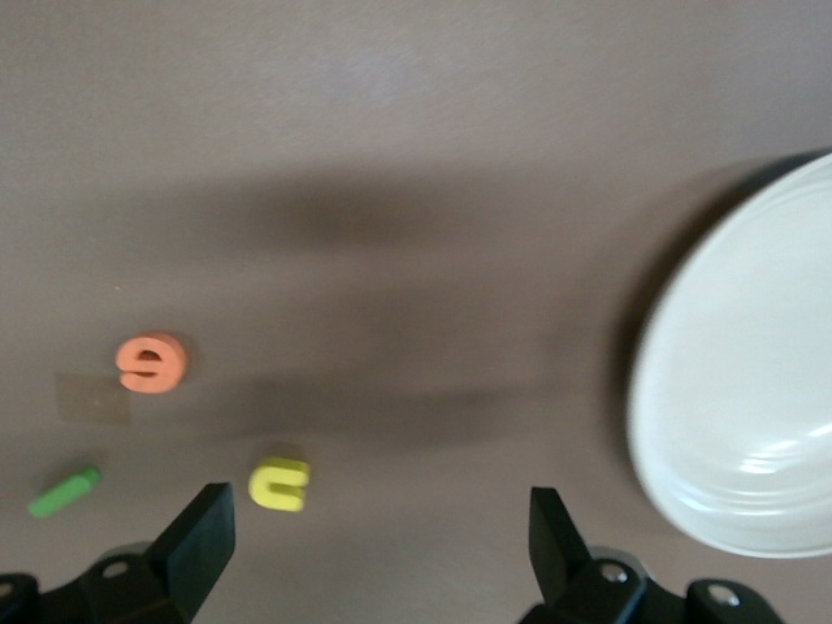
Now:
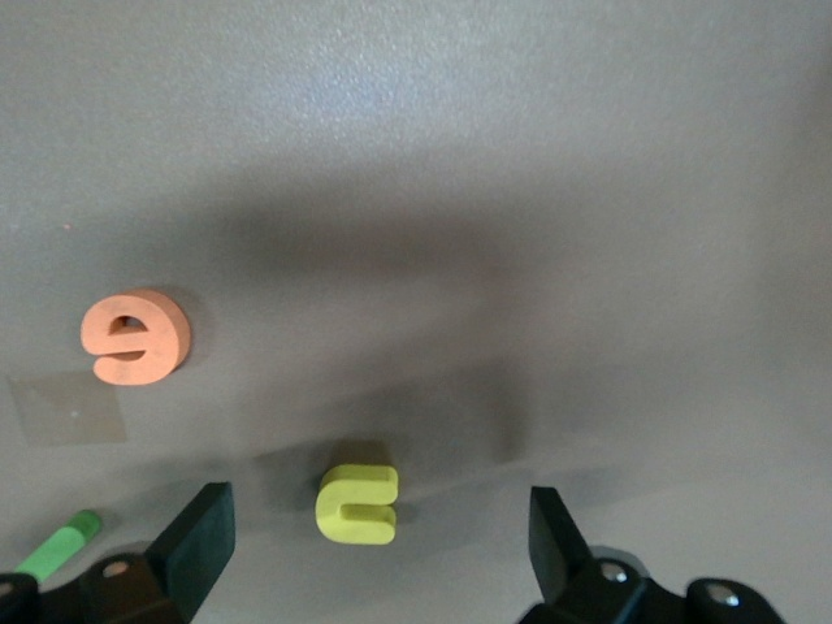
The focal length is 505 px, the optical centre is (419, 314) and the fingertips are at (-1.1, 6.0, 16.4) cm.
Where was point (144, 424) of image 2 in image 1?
[145, 416]
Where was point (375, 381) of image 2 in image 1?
[308, 401]
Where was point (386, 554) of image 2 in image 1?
[294, 517]
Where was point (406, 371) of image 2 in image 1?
[332, 394]
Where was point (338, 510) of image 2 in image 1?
[265, 486]
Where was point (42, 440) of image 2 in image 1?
[69, 416]
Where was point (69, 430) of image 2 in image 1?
[90, 413]
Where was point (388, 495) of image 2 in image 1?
[300, 480]
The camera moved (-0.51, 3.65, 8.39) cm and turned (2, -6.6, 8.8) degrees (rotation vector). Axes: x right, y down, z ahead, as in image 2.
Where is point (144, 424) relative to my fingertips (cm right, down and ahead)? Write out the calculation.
Same point in image 1: (145, 416)
Lens distortion: small
Without the rotation = (145, 416) rotated by (-2, 6.6, -8.8) degrees = (233, 463)
Disparity in x = 233 - 144 = 89 px
Pixels from centre = 233 - 419 = -186 px
Depth = (focal length × move right - pixels from centre × move ahead) / disparity = (505 × (-0.51) - (-186) × 8.39) / 89 = (-257.55 - (-1560.54)) / 89 = 1302.99 / 89 = 14.6 cm
Right of the camera = (x - centre x) × depth / focal length = (144 - 419) × 14.6 / 505 = -8.0 cm
Down from the camera = (y - centre y) × depth / focal length = (424 - 314) × 14.6 / 505 = 3.2 cm
Offset = (right, down, depth) - fingertips = (-8.0, 3.2, 14.6) - (-1.1, 6.0, 16.4) = (-6.9, -2.8, -1.8) cm
Would the fingertips close on that exact spot? no
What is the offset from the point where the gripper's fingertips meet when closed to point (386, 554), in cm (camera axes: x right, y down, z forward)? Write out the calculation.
Same point in image 1: (294, 517)
Lens distortion: small
Without the rotation = (294, 517) rotated by (-2, 6.6, -8.8) degrees = (386, 546)
Disparity in y = 546 - 554 = -8 px, too small to triangulate
Depth by eye ≈ 16.3 cm
Right of the camera = (x - centre x) × depth / focal length = (386 - 419) × 16.3 / 505 = -1.1 cm
Down from the camera = (y - centre y) × depth / focal length = (554 - 314) × 16.3 / 505 = 7.7 cm
Offset = (right, down, depth) - fingertips = (-1.1, 7.7, 16.3) - (-1.1, 6.0, 16.4) = (0.0, 1.7, -0.1) cm
Would the fingertips close on that exact spot? no
